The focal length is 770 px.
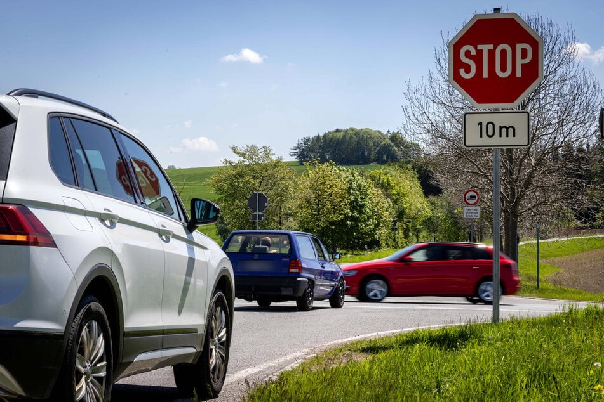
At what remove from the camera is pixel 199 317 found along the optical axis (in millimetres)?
5488

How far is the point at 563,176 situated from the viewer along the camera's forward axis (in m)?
27.8

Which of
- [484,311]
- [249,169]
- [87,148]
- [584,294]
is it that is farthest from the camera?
[249,169]

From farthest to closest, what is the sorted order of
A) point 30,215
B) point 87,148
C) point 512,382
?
point 512,382 > point 87,148 > point 30,215

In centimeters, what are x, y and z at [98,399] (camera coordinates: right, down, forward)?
(-100, 98, 379)

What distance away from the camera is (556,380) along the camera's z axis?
499 cm

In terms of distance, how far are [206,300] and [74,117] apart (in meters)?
1.95

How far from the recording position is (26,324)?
316 cm

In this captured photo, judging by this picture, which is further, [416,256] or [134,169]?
[416,256]

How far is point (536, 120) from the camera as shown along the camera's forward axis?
1067 inches

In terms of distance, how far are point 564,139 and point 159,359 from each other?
24818mm

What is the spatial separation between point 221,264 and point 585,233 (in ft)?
95.3

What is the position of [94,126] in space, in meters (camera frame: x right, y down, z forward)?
(-1.20, -0.43, 4.47)

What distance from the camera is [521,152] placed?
2759 centimetres

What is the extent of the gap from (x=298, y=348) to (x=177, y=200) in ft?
12.3

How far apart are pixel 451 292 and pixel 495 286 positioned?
10604 mm

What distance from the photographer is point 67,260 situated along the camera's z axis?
3.37m

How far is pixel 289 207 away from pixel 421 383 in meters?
68.4

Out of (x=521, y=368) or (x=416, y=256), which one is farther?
(x=416, y=256)

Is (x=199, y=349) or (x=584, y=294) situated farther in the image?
(x=584, y=294)

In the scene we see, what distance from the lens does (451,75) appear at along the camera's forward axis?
822cm

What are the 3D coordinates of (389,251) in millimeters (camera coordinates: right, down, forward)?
(8826, 5121, 78125)

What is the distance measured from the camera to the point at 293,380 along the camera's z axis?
5.20 m
